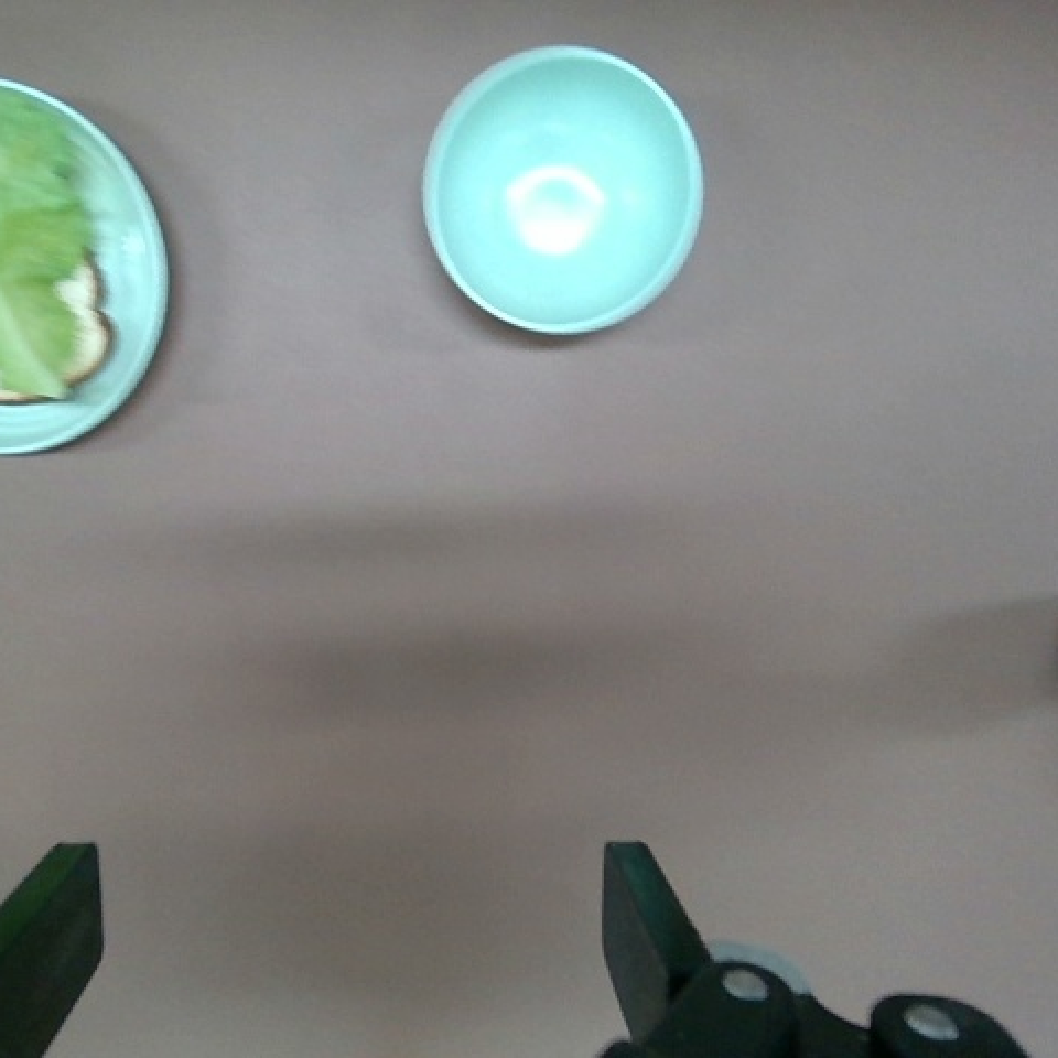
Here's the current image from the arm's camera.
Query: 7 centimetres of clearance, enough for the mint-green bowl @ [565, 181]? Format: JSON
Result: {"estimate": false}
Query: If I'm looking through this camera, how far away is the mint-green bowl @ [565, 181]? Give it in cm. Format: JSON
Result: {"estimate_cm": 46.3}
